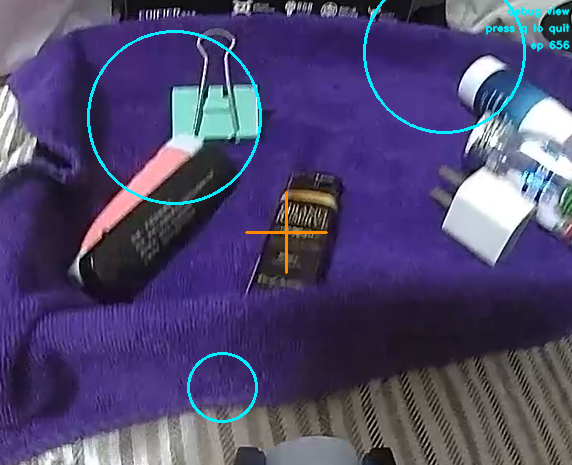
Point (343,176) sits 234 mm from the camera.
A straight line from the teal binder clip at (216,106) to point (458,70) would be 171 mm long.
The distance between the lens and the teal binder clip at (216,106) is 242 mm.
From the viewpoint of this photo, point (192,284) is 183 mm away.
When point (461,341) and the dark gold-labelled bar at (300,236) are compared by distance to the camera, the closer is point (461,341).
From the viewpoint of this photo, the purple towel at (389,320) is 148 mm away.
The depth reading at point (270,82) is 289 mm.
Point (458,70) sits 319 mm from the camera.
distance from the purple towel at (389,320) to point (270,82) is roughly 184 mm
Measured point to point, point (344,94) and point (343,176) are 79 mm apart.
